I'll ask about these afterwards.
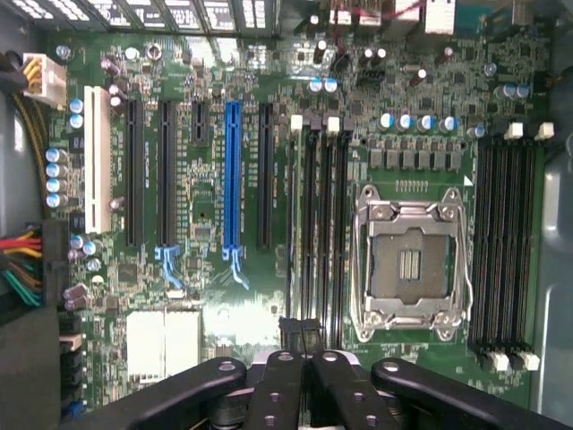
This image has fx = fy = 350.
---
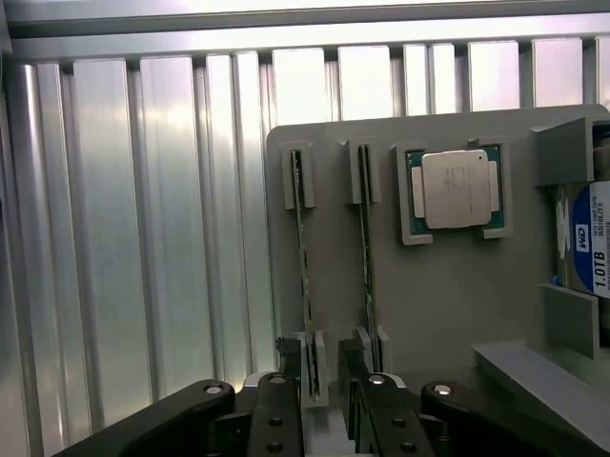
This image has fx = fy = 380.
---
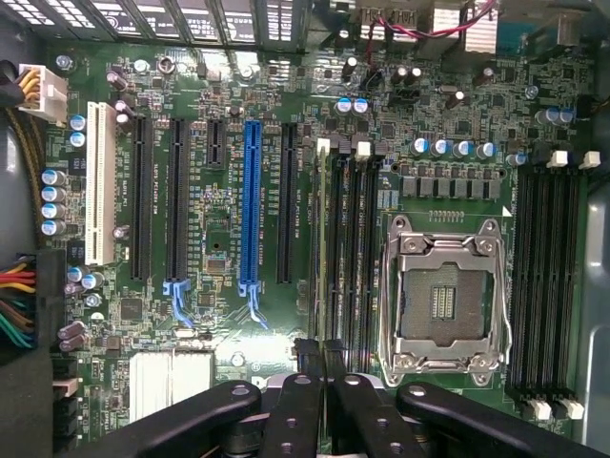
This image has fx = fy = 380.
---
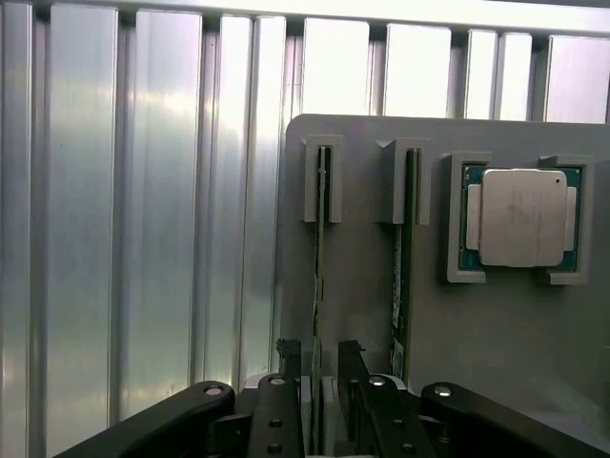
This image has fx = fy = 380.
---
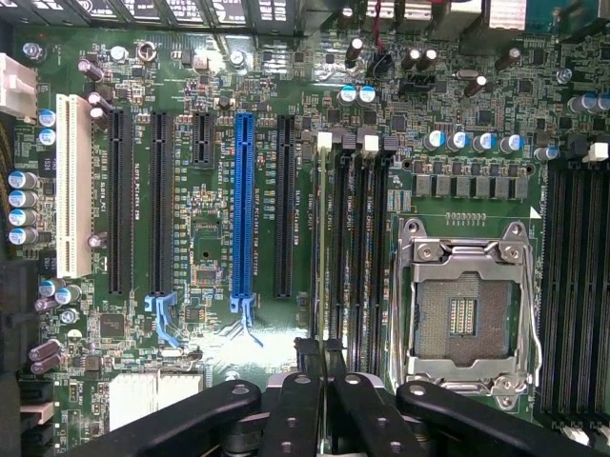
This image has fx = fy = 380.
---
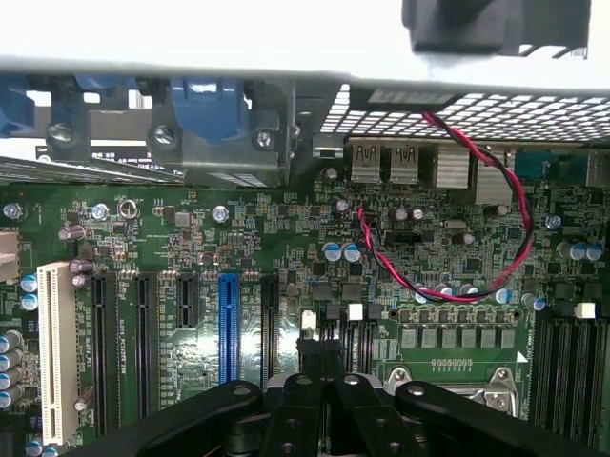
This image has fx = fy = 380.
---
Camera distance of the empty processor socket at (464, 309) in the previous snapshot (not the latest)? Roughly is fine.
roughly 199 millimeters
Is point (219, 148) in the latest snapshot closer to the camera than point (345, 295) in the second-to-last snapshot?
yes
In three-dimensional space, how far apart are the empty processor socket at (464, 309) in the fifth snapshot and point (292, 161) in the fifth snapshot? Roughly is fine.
roughly 120 millimeters
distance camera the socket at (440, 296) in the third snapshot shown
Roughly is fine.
roughly 226 millimeters
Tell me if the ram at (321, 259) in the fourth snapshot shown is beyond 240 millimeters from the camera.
no
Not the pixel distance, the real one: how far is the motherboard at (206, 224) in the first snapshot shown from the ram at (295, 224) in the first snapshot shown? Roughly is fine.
roughly 57 millimeters
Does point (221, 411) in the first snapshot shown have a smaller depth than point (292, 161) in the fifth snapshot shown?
yes
